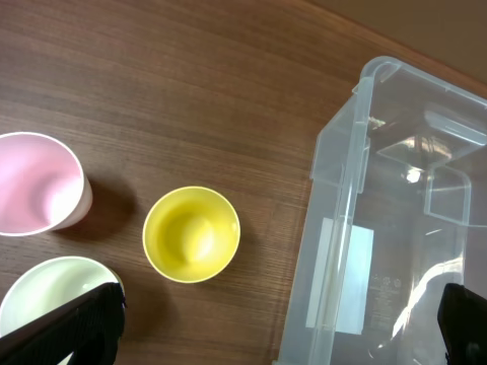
Moving the pink cup over to the container at column 446, row 206 requires a horizontal shift in the frame to the right.
the container at column 446, row 206 is the destination; in depth from the camera, the pink cup goes farther
